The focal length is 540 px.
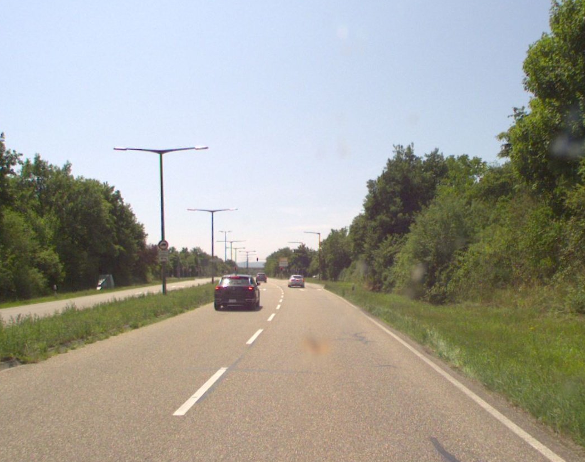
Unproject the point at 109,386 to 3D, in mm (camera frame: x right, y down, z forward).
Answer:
(-2575, 2168, 7505)

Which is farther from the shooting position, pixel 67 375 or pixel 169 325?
pixel 169 325

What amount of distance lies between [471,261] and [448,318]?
294 inches

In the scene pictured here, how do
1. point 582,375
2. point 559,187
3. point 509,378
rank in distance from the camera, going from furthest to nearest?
point 559,187
point 582,375
point 509,378

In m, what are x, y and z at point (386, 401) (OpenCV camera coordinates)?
(1.14, 2.06, 6.40)

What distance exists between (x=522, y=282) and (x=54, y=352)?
1733 centimetres

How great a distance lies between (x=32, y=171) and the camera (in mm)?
56137

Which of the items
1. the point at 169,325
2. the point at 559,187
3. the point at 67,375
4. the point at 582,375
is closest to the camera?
the point at 582,375

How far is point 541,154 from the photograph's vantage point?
814 inches

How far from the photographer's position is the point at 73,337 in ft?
39.6

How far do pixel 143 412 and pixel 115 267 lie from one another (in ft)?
230

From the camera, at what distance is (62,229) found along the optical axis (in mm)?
56253

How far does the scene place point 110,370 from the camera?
350 inches

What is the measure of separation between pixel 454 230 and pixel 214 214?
38.8 meters

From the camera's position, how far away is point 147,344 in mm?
12122

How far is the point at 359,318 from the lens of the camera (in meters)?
19.2

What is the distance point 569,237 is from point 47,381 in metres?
17.4

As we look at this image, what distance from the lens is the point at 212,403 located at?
639 cm

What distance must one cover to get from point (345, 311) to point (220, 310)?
5472mm

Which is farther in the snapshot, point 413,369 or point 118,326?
point 118,326

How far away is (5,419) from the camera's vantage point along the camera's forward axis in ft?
19.1

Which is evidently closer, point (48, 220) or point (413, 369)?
point (413, 369)

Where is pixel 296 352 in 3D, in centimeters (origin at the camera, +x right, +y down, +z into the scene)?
(8, 240, 1057)
